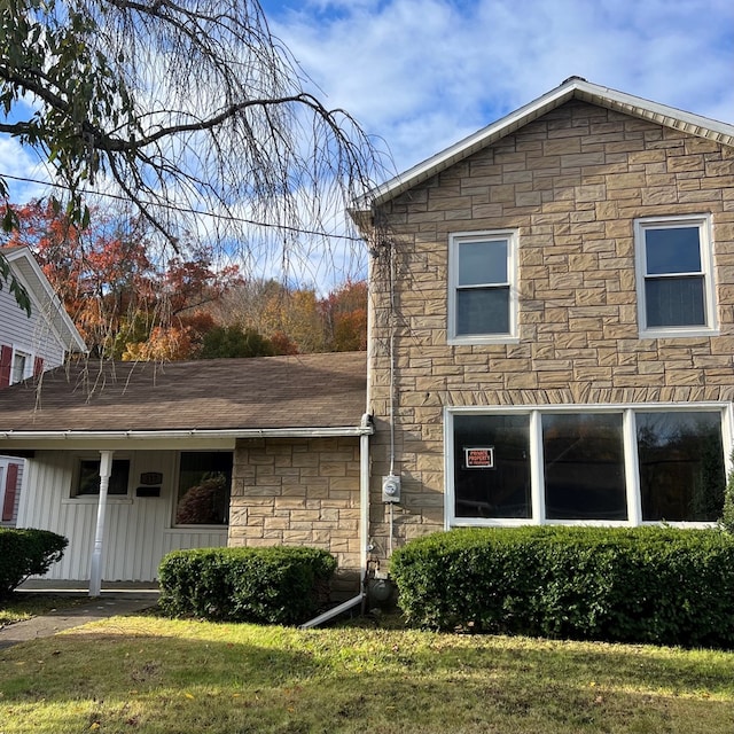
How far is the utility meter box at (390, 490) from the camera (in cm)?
897.7
